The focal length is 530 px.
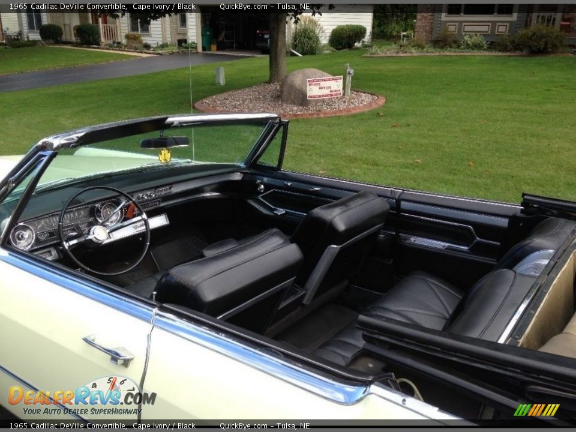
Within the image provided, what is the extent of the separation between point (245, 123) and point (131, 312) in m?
1.82

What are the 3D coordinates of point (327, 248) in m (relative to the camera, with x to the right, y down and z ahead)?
(0.21, 0.17, 2.71)

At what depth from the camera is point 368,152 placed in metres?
8.12

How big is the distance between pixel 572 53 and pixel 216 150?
18031mm

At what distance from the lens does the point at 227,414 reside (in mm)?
1619

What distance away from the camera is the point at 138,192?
352 cm

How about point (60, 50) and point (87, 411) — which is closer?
point (87, 411)

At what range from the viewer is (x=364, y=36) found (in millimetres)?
25609

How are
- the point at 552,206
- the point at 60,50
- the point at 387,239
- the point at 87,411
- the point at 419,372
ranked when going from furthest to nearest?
the point at 60,50
the point at 387,239
the point at 552,206
the point at 87,411
the point at 419,372

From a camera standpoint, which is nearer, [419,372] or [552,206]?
[419,372]

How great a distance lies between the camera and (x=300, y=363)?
1.61 metres

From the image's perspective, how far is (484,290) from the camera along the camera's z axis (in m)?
2.05

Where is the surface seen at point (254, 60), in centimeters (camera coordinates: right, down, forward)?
(-134, -618, 2089)

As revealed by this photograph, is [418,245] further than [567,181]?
No

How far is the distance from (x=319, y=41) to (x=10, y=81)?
40.7ft

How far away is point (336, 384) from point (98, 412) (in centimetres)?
96

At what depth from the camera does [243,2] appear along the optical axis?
10.1 m

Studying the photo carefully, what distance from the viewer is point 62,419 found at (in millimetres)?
2062

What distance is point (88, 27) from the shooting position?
2880 centimetres

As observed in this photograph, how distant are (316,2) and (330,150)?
4.91m

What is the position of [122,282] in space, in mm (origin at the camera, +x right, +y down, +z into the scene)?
(-1124, 453, 3566)

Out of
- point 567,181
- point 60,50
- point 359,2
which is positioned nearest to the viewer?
point 567,181

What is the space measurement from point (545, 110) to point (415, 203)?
27.8 feet
